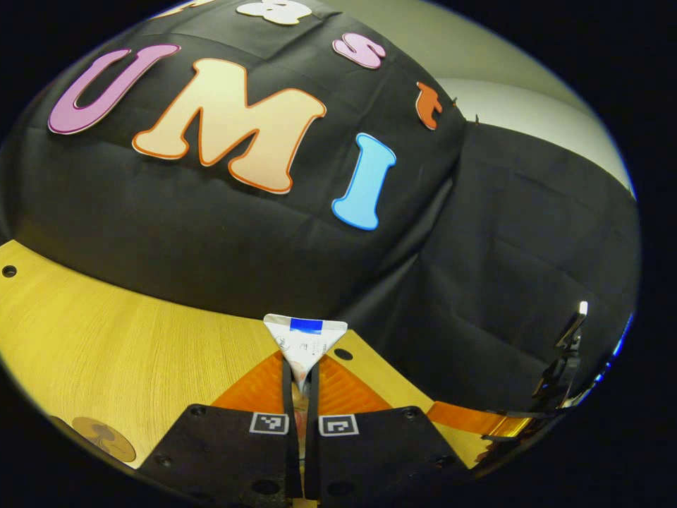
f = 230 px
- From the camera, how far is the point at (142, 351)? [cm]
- 21.4 cm
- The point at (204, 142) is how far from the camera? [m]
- 0.337 m
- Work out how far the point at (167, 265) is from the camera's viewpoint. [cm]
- 36.4 cm
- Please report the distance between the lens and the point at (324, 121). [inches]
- 18.7 in
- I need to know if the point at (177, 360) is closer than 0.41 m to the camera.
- Yes
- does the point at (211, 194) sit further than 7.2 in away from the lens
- Yes
